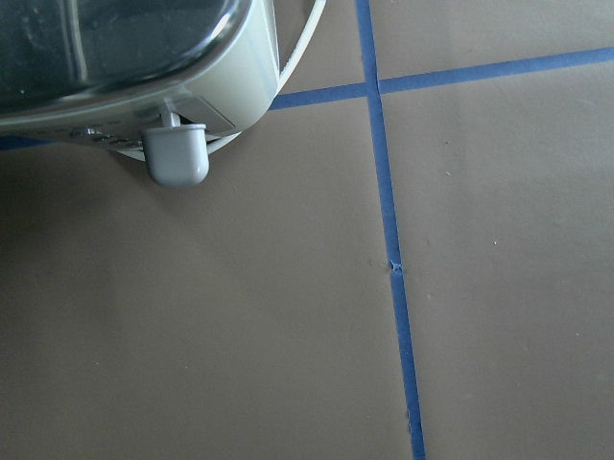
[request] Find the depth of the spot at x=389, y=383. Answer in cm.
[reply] 35.0 cm.
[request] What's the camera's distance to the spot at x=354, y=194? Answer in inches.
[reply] 13.1 in.
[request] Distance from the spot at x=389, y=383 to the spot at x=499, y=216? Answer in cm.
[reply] 15.5 cm.
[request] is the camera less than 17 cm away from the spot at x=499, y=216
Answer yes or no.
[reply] No.
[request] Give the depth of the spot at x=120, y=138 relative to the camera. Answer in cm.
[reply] 23.1 cm.
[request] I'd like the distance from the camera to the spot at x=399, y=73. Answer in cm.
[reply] 32.4 cm.
